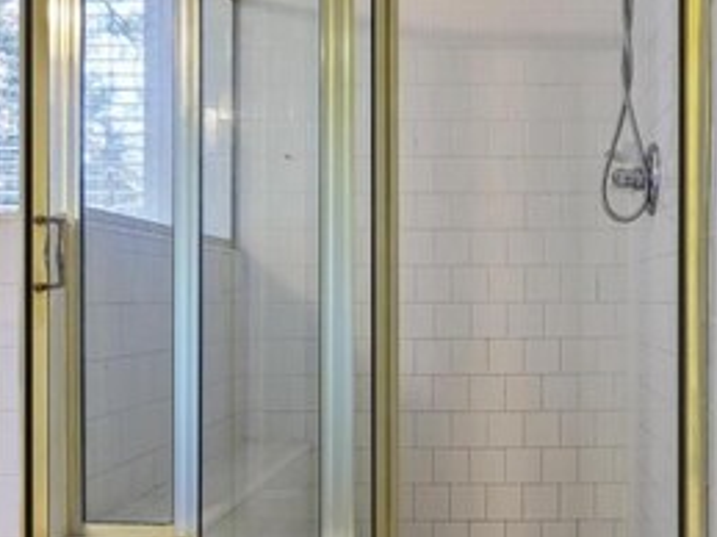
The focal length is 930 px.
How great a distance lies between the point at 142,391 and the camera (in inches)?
65.9

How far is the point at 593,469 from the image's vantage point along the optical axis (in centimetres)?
273

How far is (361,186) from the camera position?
183 cm

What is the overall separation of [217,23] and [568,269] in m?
1.42

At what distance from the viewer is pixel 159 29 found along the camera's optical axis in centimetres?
167

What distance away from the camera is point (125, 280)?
5.41ft

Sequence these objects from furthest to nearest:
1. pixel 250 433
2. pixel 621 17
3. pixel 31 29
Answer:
pixel 621 17, pixel 250 433, pixel 31 29

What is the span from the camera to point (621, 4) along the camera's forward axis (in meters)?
2.68

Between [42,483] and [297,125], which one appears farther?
[297,125]

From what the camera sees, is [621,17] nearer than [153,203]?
No

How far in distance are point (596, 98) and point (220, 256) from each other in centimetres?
146

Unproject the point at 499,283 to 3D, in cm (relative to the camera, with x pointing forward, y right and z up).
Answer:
(279, 43, -5)

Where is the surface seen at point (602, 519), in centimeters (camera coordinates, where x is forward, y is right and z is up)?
(271, 73, -76)

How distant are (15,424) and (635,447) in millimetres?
1587

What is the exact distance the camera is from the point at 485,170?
2793 mm

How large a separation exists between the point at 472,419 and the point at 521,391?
17 cm

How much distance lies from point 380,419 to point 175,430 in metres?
0.38

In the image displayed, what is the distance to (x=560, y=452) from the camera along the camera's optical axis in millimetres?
2750

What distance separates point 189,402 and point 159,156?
1.41ft

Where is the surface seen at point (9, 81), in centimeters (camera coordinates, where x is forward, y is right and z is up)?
(290, -96, 53)

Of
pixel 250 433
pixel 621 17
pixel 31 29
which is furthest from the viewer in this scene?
pixel 621 17

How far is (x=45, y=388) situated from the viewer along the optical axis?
1.46 m

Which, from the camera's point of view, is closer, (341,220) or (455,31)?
(341,220)
